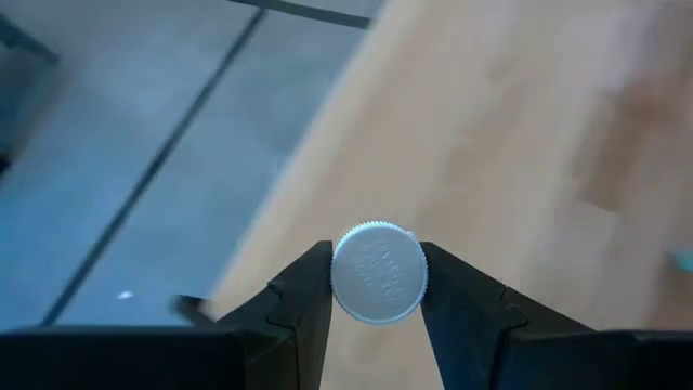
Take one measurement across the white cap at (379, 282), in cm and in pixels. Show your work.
True size ≈ 2.7 cm
Endpoints: (379, 221), (379, 324)
Apparent size = 324 - 221 = 103 px
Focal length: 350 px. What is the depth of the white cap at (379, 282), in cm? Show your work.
Depth = focal length * true size / apparent size = 350 * 2.7 / 103 = 9.2 cm
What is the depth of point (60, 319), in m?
1.486
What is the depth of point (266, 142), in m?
1.538
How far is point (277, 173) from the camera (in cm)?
146.2
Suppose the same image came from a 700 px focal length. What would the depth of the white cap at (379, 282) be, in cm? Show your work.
Depth = focal length * true size / apparent size = 700 * 2.7 / 103 = 18.3 cm
